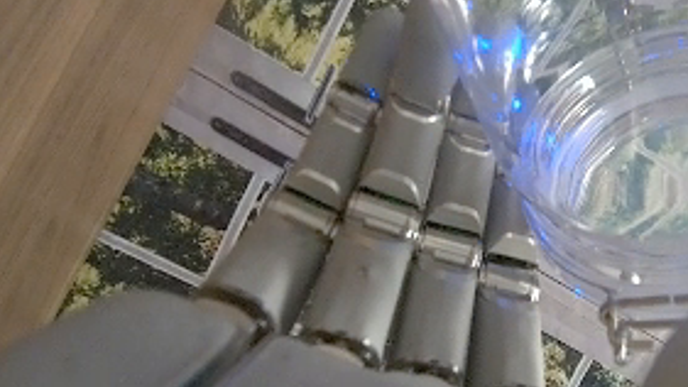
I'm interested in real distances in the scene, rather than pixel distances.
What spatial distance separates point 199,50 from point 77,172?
0.151 meters

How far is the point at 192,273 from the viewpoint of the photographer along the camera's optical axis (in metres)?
0.611

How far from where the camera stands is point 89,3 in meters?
0.421

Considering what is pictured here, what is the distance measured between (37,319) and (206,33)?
0.937 feet

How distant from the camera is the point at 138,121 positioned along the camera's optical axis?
0.561 metres

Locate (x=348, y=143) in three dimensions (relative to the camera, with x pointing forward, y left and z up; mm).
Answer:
(119, -2, 9)

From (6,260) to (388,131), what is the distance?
17.85 inches

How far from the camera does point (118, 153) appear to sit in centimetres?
55.9

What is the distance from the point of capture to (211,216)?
23.74 inches

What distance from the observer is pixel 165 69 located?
1.813ft

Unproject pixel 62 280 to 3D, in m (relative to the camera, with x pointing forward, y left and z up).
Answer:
(0.597, 0.241, -0.078)

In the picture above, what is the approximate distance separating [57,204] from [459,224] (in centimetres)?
46.6

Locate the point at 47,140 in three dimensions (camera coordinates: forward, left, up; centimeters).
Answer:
(46.0, 19.0, 3.0)

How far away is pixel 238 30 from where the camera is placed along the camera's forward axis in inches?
23.16

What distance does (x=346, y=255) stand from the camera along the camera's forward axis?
0.346ft

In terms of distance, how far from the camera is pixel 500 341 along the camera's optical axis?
0.339ft
